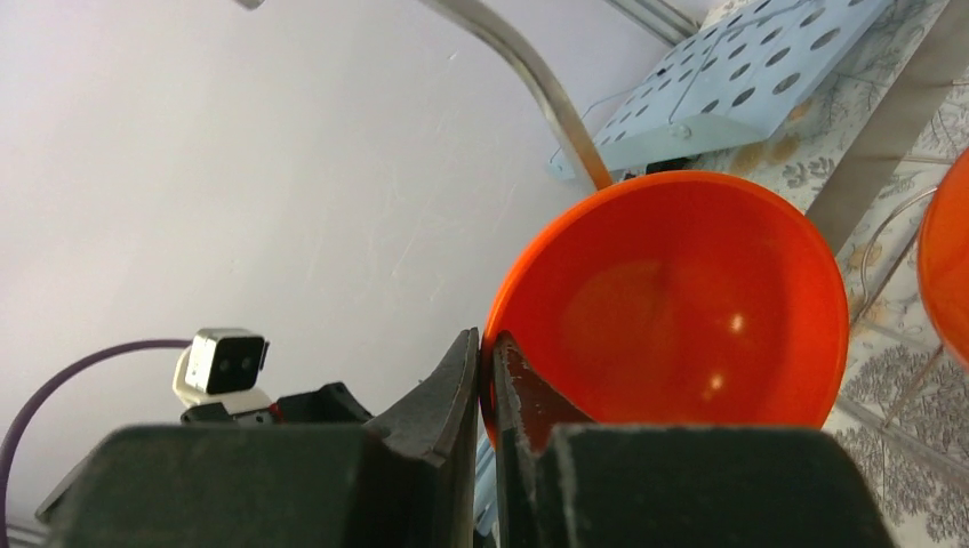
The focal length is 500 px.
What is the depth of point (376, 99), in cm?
65.7
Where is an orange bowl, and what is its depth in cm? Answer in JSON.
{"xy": [671, 307], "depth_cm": 17.6}
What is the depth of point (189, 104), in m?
0.62
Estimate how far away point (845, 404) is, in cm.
26.5
